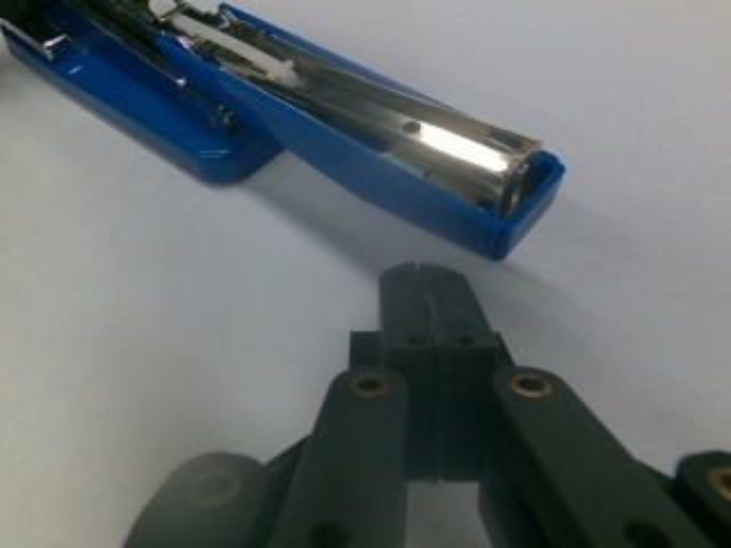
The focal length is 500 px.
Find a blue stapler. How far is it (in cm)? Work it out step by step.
Location: (222, 87)
Endpoints: (218, 181), (285, 31)
Span in pixels = √((285 − 218)² + (181 − 31)²) = 164 px
Actual span ≈ 4.6 cm
Depth = focal length × actual span / span in pixels = 500 × 4.6 / 164 = 14.0 cm
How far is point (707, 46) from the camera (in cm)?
18.1
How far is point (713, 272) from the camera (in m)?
0.128
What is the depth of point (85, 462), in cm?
10.6
